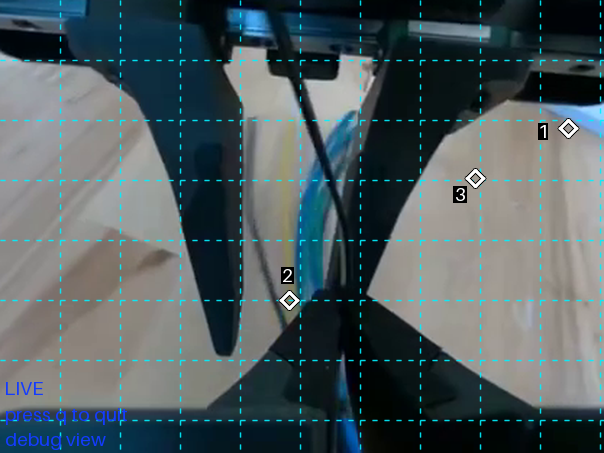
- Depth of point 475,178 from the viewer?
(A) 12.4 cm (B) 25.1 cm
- (B) 25.1 cm
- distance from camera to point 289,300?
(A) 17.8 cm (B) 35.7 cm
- (A) 17.8 cm
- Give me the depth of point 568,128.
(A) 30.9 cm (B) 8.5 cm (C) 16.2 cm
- (A) 30.9 cm
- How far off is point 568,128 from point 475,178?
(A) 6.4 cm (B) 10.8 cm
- (B) 10.8 cm
